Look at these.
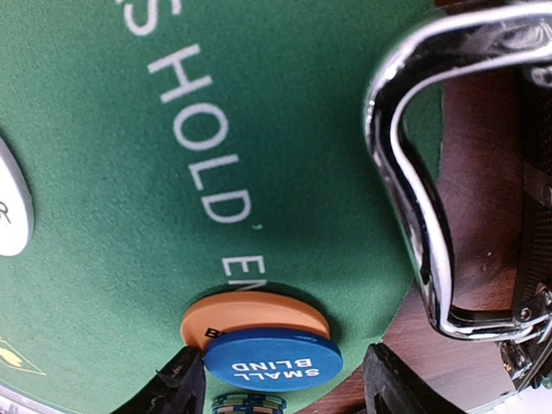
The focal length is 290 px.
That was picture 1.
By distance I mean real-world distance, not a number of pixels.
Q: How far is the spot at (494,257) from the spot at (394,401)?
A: 0.059 m
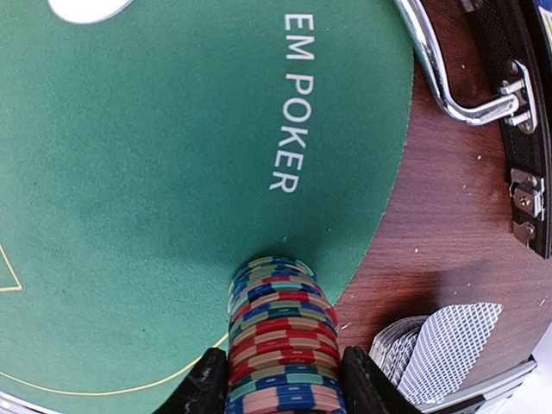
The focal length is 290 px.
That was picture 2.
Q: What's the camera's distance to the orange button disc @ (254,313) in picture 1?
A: 0.078 m
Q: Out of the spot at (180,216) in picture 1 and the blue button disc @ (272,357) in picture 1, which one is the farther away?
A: the blue button disc @ (272,357) in picture 1
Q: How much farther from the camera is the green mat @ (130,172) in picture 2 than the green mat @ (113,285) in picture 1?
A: 0.029 m
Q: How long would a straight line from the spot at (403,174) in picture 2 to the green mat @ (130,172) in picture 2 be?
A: 0.116 m
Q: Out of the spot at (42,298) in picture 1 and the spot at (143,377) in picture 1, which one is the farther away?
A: the spot at (143,377) in picture 1
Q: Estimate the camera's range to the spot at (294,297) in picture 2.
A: 0.098 m
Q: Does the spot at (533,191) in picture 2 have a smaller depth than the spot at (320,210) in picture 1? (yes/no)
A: no
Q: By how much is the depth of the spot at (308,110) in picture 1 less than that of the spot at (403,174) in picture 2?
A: 0.073 m
